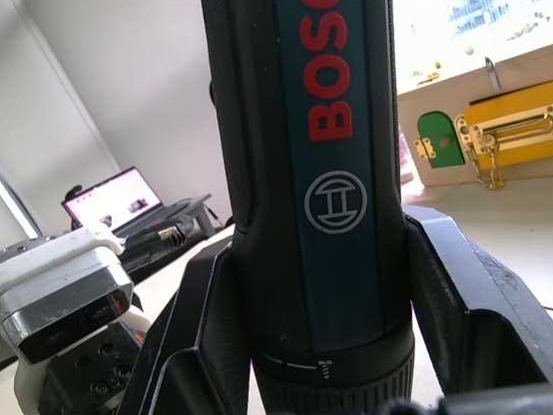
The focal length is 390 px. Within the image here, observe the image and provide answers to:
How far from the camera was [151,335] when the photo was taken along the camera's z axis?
6.5 centimetres

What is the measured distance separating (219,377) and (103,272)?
0.092m

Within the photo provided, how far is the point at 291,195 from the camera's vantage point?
0.219ft

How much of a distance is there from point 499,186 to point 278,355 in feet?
1.379

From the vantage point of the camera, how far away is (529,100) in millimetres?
360

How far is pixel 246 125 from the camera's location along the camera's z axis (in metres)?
0.067

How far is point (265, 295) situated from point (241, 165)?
26 millimetres

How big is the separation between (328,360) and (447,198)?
1.377 feet

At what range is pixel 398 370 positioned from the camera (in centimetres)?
8.1

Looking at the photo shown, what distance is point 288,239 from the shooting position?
7.0 cm

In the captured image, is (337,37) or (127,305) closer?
(337,37)

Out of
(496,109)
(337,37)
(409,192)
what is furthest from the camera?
(409,192)

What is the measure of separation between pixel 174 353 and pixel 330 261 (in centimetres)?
3.1

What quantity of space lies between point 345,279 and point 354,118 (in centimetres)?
2.9

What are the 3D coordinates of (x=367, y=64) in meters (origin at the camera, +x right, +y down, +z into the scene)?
(0.015, -0.023, 0.063)

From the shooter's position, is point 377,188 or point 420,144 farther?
point 420,144

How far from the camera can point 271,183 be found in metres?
0.067

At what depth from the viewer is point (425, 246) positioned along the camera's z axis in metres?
0.070

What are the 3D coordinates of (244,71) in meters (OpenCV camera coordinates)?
(-0.005, -0.022, 0.064)

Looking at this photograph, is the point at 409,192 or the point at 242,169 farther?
the point at 409,192

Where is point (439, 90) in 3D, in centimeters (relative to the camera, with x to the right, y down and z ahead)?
(17.6, -12.7, 41.7)

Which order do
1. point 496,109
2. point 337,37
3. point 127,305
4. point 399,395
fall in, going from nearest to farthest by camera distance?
point 337,37 < point 399,395 < point 127,305 < point 496,109

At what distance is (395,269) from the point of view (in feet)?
0.249
